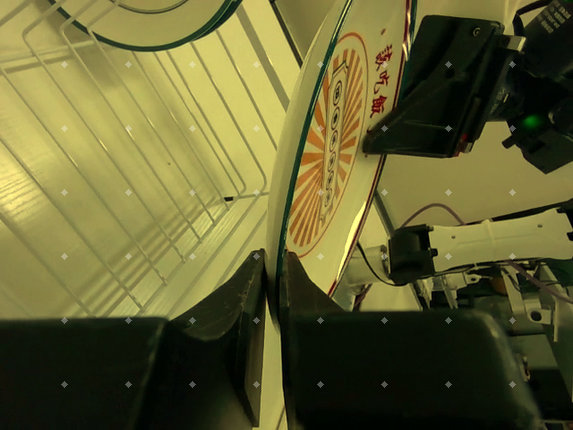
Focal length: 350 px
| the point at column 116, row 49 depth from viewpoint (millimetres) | 337 |
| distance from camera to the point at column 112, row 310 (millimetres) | 270 |
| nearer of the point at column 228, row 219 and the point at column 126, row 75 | point at column 126, row 75 |
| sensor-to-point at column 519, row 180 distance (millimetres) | 795 |
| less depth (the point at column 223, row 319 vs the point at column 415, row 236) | point at column 223, row 319 |
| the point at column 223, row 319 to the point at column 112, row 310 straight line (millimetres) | 234 |
